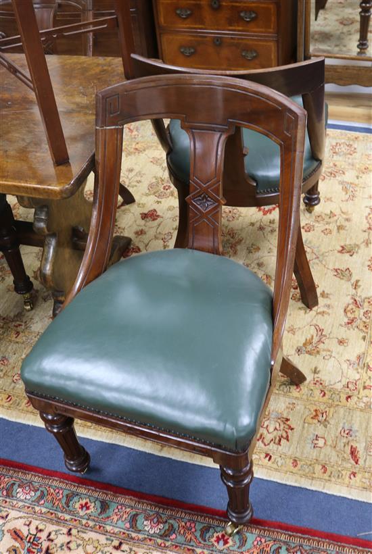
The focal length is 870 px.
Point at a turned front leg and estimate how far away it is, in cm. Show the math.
Location: (238, 493)
Endpoints: (236, 469), (240, 524)
Span in the image = √((240 − 236)² + (524 − 469)²) = 55 px
Actual span ≈ 11.3 cm
Depth = focal length × actual span ÷ span in the image = 870 × 11.3 ÷ 55 = 178.7 cm
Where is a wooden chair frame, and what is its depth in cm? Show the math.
Location: (202, 227)
Endpoints: (161, 440), (209, 78)
Span in the image = √((209 − 161)² + (440 − 78)²) = 365 px
Actual span ≈ 77.3 cm
Depth = focal length × actual span ÷ span in the image = 870 × 77.3 ÷ 365 = 184.2 cm
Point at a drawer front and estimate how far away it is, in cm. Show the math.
Location: (217, 51)
Endpoints: (161, 47), (276, 55)
Span in the image = √((276 − 161)² + (55 − 47)²) = 115 px
Actual span ≈ 46.9 cm
Depth = focal length × actual span ÷ span in the image = 870 × 46.9 ÷ 115 = 354.8 cm
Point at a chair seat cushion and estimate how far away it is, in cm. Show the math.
Location: (163, 346)
Endpoints: (31, 350), (270, 344)
Span in the image = √((270 − 31)² + (350 − 344)²) = 239 px
Actual span ≈ 47.9 cm
Depth = focal length × actual span ÷ span in the image = 870 × 47.9 ÷ 239 = 174.4 cm
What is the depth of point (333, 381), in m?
2.208
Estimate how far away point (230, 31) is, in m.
3.420
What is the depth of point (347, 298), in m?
2.448
